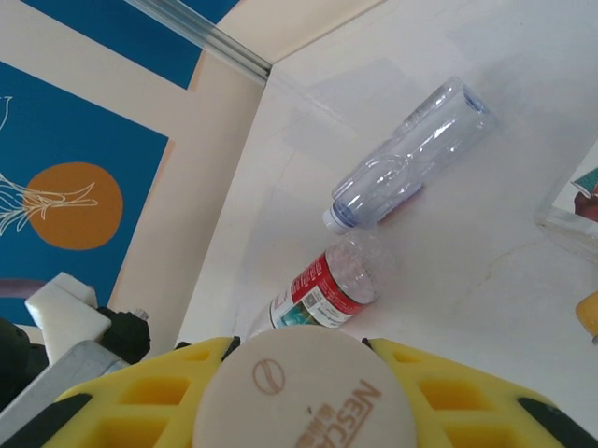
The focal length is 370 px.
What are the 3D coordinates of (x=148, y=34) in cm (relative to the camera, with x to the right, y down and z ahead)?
(-28.9, -36.9, 70.6)

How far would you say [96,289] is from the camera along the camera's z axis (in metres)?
0.681

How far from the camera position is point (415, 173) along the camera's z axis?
33.4cm

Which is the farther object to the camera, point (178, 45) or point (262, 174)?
point (178, 45)

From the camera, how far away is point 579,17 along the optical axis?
0.925 ft

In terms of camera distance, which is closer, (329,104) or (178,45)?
(329,104)

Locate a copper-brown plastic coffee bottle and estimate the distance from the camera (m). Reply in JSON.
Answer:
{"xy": [304, 392], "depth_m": 0.064}

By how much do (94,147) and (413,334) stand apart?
2.081ft

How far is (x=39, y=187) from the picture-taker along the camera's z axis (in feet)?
2.046

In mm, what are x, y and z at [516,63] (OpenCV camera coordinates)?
(188, -139, 312)

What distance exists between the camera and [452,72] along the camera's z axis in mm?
367

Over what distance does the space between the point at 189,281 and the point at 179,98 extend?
1.249 feet

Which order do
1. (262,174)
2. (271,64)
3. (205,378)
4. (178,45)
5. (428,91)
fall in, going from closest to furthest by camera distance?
1. (205,378)
2. (428,91)
3. (262,174)
4. (178,45)
5. (271,64)

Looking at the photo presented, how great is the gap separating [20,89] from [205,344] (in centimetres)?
72.2

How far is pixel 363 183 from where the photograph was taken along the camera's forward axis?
349 millimetres

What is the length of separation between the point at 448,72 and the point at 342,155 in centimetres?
15.4

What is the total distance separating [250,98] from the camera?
0.838m

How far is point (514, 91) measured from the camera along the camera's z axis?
306 millimetres
